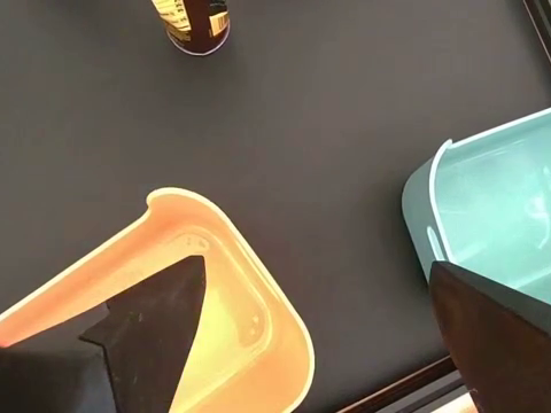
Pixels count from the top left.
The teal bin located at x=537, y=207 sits 30.3 cm from the camera.
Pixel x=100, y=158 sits 28.4 cm from the camera.
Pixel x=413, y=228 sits 27.5 cm from the camera.
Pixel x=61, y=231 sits 27.8 cm from the camera.
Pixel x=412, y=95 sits 30.5 cm from the camera.
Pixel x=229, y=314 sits 27.8 cm from the camera.
